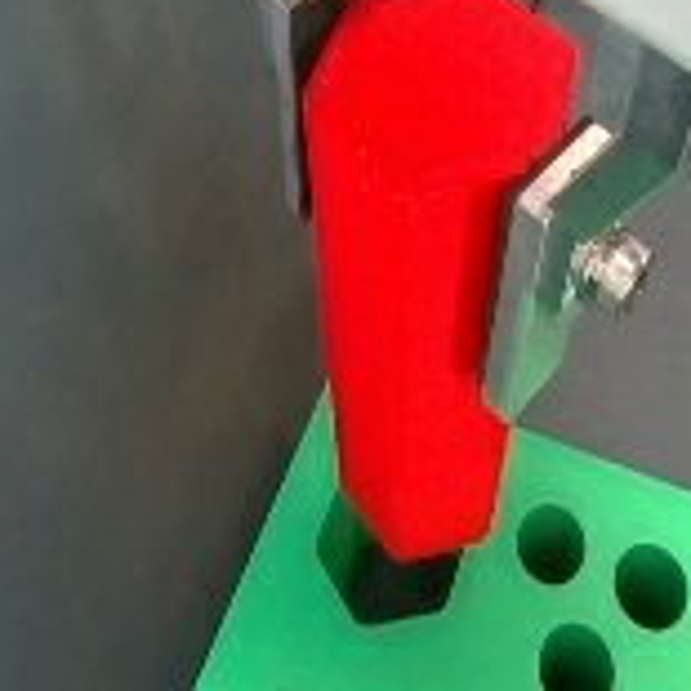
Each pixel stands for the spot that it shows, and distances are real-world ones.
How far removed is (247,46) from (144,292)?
0.330 feet

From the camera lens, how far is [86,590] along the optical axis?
0.819ft

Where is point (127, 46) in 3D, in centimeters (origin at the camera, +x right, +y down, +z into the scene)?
(-8.8, -9.0, 29.0)

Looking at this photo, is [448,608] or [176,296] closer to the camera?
[448,608]

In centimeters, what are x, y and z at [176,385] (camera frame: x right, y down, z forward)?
(-6.7, 1.2, 27.9)

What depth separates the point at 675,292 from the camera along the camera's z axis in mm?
322

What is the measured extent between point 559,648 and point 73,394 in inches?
7.19

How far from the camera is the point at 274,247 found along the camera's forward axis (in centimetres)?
31.3

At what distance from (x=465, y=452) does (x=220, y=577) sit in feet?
0.49

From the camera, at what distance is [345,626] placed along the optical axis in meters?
0.22

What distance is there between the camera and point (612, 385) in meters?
0.30

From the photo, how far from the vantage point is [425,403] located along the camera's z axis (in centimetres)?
14.9

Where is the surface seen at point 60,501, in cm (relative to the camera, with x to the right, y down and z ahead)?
(-10.2, 4.2, 25.0)

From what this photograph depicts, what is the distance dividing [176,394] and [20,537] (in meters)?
0.07

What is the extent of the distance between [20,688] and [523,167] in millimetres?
212

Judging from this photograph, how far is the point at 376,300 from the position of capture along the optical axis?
0.14 m

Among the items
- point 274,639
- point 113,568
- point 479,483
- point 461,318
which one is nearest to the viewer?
point 461,318

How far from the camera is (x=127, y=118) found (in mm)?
285

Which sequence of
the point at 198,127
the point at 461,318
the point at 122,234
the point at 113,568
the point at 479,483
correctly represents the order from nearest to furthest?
the point at 461,318 < the point at 479,483 < the point at 113,568 < the point at 122,234 < the point at 198,127

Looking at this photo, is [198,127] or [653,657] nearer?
[653,657]

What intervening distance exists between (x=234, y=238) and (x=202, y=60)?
59 millimetres

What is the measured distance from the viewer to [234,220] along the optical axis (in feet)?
1.00

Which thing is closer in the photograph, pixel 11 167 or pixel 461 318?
pixel 461 318
